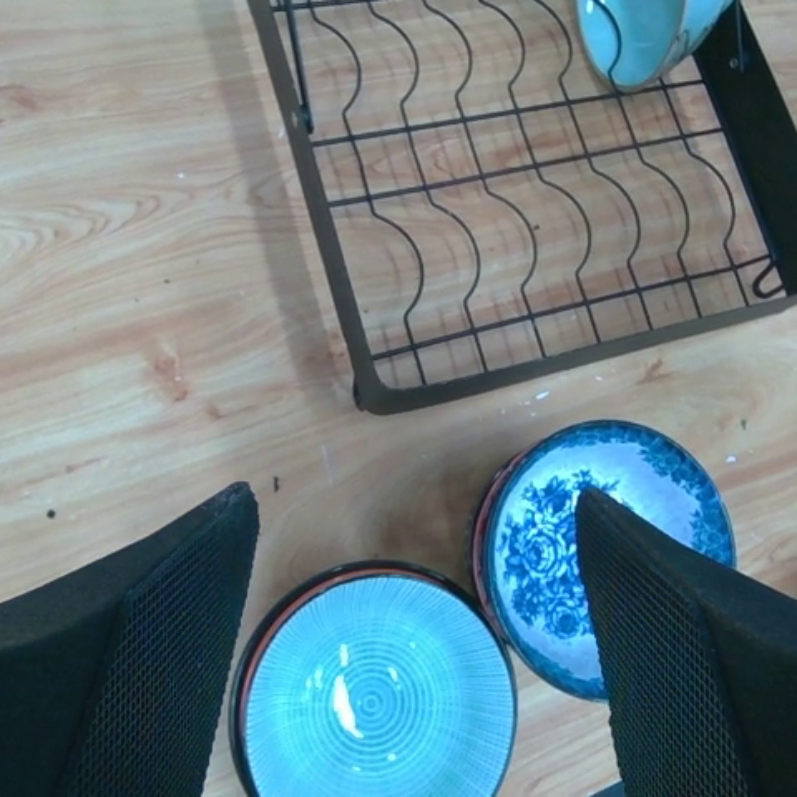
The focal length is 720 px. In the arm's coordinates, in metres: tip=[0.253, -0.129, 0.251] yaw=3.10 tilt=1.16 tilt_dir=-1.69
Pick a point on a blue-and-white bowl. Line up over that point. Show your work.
Blue-and-white bowl: pixel (372, 704)
Going straight down, the gripper lands at: (330, 562)
Offset right in the image ≈ 0.019 m
Offset up in the image ≈ -0.064 m
Image right, in the arm's axes = (cos(yaw), sin(yaw)) = (cos(3.10), sin(3.10)) = (-0.999, 0.042)
Image up, in the arm's axes = (-sin(yaw), cos(yaw)) = (-0.042, -0.999)
Move = offset right · image right + offset up · image up = 0.019 · (-0.999, 0.042) + (-0.064) · (-0.042, -0.999) = (-0.016, 0.065) m
Target = tip + move = (0.253, -0.129) + (-0.016, 0.065) = (0.237, -0.064) m
Distance to move = √((-0.016)² + 0.065²) = 0.067 m
Lined up before the move (within 0.02 m)? 0.067 ≥ 0.02, so no
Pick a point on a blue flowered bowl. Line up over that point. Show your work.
Blue flowered bowl: pixel (613, 455)
Going straight down, the gripper lands at: (330, 562)
Offset right in the image ≈ 0.124 m
Offset up in the image ≈ 0.048 m
Image right, in the arm's axes = (cos(yaw), sin(yaw)) = (cos(3.10), sin(3.10)) = (-0.999, 0.042)
Image up, in the arm's axes = (-sin(yaw), cos(yaw)) = (-0.042, -0.999)
Move = offset right · image right + offset up · image up = 0.124 · (-0.999, 0.042) + 0.048 · (-0.042, -0.999) = (-0.126, -0.043) m
Target = tip + move = (0.253, -0.129) + (-0.126, -0.043) = (0.127, -0.172) m
Distance to move = √((-0.126)² + (-0.043)²) = 0.133 m
Lined up before the move (within 0.02 m)? 0.133 ≥ 0.02, so no
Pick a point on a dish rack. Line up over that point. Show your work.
Dish rack: pixel (563, 220)
Going straight down, the gripper lands at: (330, 562)
Offset right in the image ≈ 0.133 m
Offset up in the image ≈ 0.214 m
Image right, in the arm's axes = (cos(yaw), sin(yaw)) = (cos(3.10), sin(3.10)) = (-0.999, 0.042)
Image up, in the arm's axes = (-sin(yaw), cos(yaw)) = (-0.042, -0.999)
Move = offset right · image right + offset up · image up = 0.133 · (-0.999, 0.042) + 0.214 · (-0.042, -0.999) = (-0.142, -0.208) m
Target = tip + move = (0.253, -0.129) + (-0.142, -0.208) = (0.111, -0.337) m
Distance to move = √((-0.142)² + (-0.208)²) = 0.252 m
Lined up before the move (within 0.02 m)? 0.252 ≥ 0.02, so no
